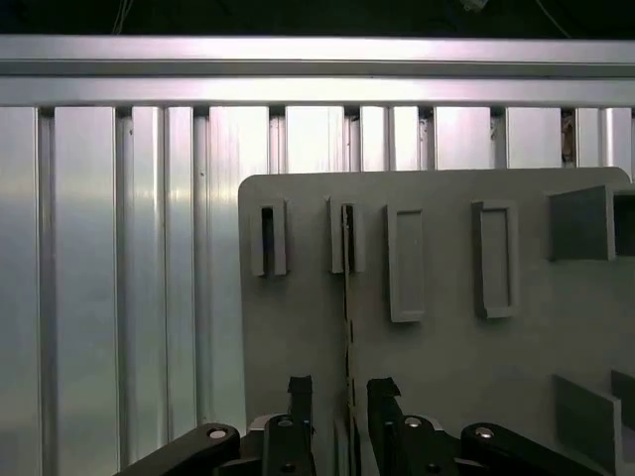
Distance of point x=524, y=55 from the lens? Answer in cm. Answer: Around 21.2 centimetres.
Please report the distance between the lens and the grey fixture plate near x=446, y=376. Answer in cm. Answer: It's 20.2 centimetres away.
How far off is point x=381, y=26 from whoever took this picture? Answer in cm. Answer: Point x=381, y=26 sits about 104.0 centimetres away.
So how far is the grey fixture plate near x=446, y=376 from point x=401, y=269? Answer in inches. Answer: I get 2.5 inches.
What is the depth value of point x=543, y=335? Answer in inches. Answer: It's 8.0 inches away.
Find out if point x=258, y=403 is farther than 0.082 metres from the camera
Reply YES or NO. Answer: YES
